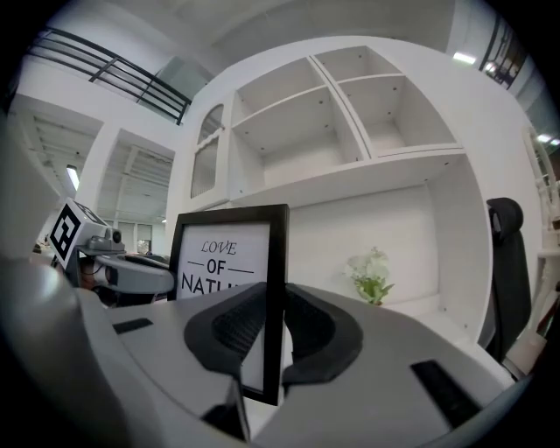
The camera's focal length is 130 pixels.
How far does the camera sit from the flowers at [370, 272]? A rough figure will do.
Roughly 0.27 m
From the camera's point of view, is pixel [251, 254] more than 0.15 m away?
No
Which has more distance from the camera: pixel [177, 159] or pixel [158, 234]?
Pixel [158, 234]
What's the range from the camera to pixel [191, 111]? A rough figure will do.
Roughly 1.28 m
